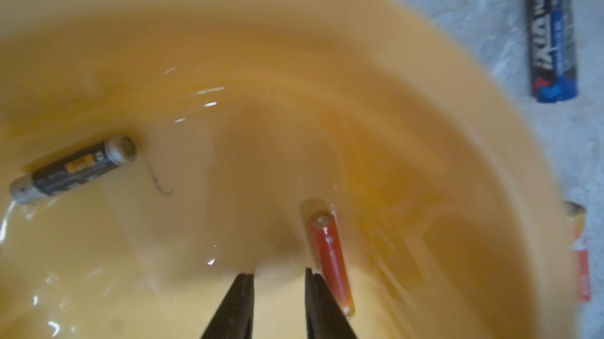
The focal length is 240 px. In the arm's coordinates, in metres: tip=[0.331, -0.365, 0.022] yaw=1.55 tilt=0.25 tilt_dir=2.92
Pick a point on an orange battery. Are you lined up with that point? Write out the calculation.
Orange battery: pixel (322, 221)
Going straight down, the gripper lands at: (282, 279)
Error right in the picture ≈ 0.014 m
Error up in the picture ≈ 0.025 m
Picture right, in the arm's axes = (cos(yaw), sin(yaw)) = (cos(1.55), sin(1.55)) = (0.021, 1.000)
Picture up, in the arm's axes = (-sin(yaw), cos(yaw)) = (-1.000, 0.021)
Move = error right * picture right + error up * picture up = 0.014 * (0.021, 1.000) + 0.025 * (-1.000, 0.021) = (-0.025, 0.015) m
Goal = tip + move = (0.331, -0.365) + (-0.025, 0.015) = (0.306, -0.350) m
Length of the move = sqrt((-0.025)^2 + 0.015^2) = 0.029 m
Lined up (within 0.02 m)? 0.029 >= 0.02, so no
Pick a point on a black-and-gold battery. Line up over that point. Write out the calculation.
Black-and-gold battery: pixel (102, 157)
Going straight down, the gripper lands at: (282, 279)
Error right in the picture ≈ -0.055 m
Error up in the picture ≈ 0.051 m
Picture right, in the arm's axes = (cos(yaw), sin(yaw)) = (cos(1.55), sin(1.55)) = (0.021, 1.000)
Picture up, in the arm's axes = (-sin(yaw), cos(yaw)) = (-1.000, 0.021)
Move = error right * picture right + error up * picture up = -0.055 * (0.021, 1.000) + 0.051 * (-1.000, 0.021) = (-0.052, -0.054) m
Goal = tip + move = (0.331, -0.365) + (-0.052, -0.054) = (0.279, -0.419) m
Length of the move = sqrt((-0.052)^2 + (-0.054)^2) = 0.075 m
Lined up before moving (within 0.02 m)? 0.075 >= 0.02, so no
